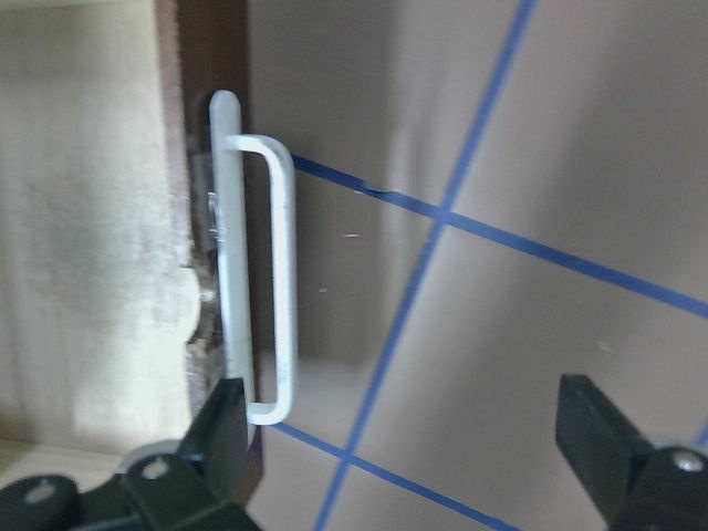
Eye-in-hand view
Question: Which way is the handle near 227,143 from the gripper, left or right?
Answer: left

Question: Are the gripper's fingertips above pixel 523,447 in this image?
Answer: yes

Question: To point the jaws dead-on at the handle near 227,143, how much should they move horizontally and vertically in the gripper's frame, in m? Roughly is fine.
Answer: left: 0.08, then up: 0.08

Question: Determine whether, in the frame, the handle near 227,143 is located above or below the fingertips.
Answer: above

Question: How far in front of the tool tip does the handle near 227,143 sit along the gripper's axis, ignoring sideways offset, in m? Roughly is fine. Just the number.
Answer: 0.11

